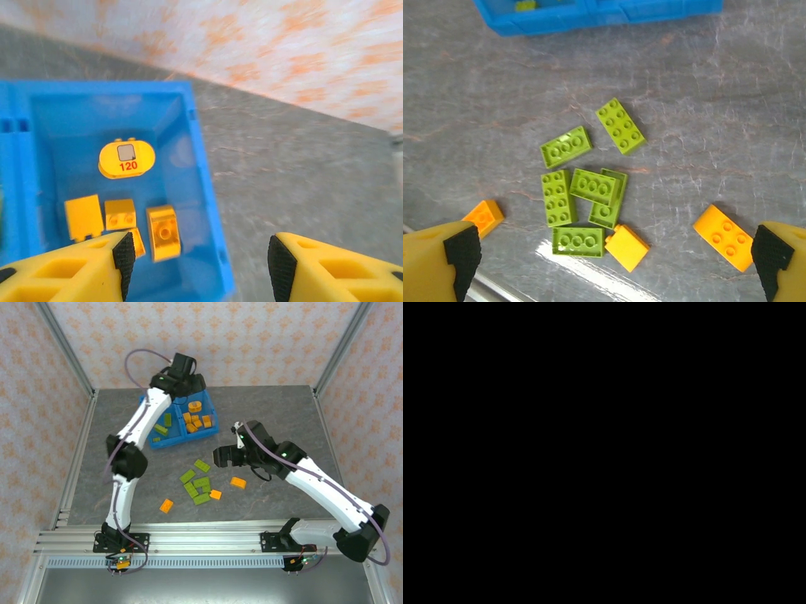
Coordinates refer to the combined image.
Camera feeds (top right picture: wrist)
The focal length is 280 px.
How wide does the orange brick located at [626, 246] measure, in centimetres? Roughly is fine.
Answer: roughly 4 centimetres
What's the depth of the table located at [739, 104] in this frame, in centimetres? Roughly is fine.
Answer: roughly 31 centimetres
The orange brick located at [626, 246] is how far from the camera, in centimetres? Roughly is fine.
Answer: roughly 30 centimetres
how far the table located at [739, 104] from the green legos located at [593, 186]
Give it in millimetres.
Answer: roughly 191 millimetres
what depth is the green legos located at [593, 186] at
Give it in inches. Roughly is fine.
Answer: roughly 13 inches
